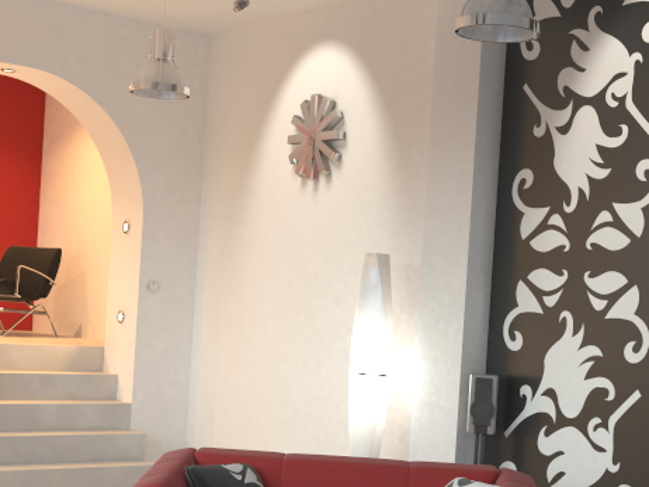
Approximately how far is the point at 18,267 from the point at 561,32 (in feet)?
18.4

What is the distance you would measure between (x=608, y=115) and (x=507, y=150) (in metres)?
0.76

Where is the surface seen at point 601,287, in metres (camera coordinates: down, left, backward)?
(0.23, -1.47, -6.56)

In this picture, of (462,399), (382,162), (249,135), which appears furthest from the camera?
(249,135)

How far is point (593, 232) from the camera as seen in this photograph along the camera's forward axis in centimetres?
664

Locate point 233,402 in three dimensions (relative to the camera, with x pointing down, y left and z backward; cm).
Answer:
(119, 68, -931)

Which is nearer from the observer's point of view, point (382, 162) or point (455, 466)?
point (455, 466)

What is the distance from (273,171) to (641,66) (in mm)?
3347

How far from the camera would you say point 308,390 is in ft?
28.1

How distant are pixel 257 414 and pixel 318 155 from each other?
1.96m

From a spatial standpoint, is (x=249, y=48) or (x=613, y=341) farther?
(x=249, y=48)

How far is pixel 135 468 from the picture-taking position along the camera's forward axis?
8.98 metres

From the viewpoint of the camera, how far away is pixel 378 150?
8.17m

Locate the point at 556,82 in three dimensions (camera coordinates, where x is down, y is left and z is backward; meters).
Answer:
(-0.90, -1.29, -6.95)

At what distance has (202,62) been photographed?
9.91 meters

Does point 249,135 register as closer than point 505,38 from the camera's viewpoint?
No

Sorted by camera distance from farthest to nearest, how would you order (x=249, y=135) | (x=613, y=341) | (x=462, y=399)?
(x=249, y=135), (x=462, y=399), (x=613, y=341)

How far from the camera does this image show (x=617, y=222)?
651cm

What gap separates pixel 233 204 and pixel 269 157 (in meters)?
0.55

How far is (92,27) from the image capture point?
935cm

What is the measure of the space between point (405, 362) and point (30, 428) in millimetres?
2977

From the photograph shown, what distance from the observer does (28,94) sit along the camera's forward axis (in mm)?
12243

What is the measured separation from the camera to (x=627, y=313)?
6.41 m
